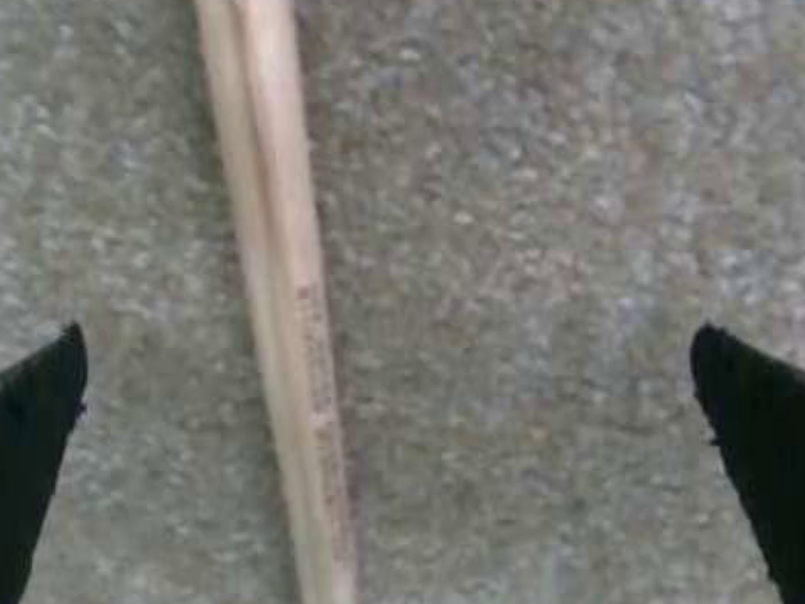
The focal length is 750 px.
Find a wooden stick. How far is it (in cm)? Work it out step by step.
Position in the image: (279, 270)
Opposite edges: (245, 287), (324, 277)
Span in pixels = √((324 - 245)² + (287 - 277)²) = 80 px
Physical span ≈ 1.5 cm
Depth = focal length · physical span / span in pixels = 750 · 1.5 / 80 = 14.1 cm
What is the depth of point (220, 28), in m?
0.125
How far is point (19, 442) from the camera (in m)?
0.102
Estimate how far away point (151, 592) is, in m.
0.175
